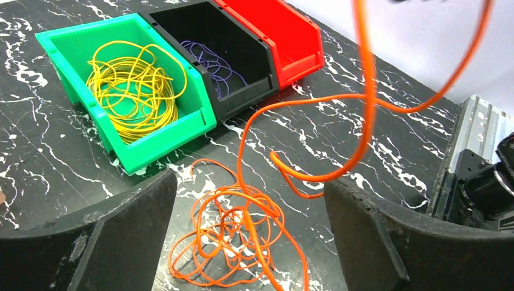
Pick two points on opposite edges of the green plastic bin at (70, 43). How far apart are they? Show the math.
Real size ≈ 12.3 cm
Edges: (82, 105), (177, 52)
Size in the image = √((177 - 82)² + (105 - 52)²) = 109 px
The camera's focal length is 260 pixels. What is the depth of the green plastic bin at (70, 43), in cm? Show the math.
Distance from the camera = focal length · real size / size in the image = 260 · 12.3 / 109 = 29.3 cm
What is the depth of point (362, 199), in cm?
10.0
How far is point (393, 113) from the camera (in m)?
0.47
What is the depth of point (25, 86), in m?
0.34
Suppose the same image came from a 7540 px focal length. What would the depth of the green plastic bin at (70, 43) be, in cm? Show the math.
Distance from the camera = focal length · real size / size in the image = 7540 · 12.3 / 109 = 850.8 cm
